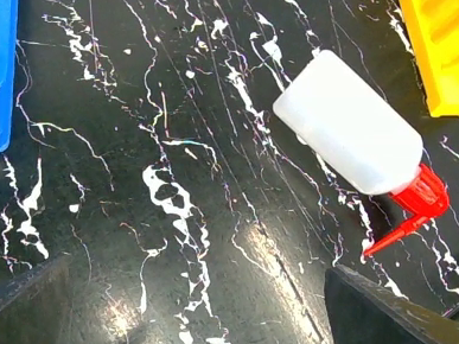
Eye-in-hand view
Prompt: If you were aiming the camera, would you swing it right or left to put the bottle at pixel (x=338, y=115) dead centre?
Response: right

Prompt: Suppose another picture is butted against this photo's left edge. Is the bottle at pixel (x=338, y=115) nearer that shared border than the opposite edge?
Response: no

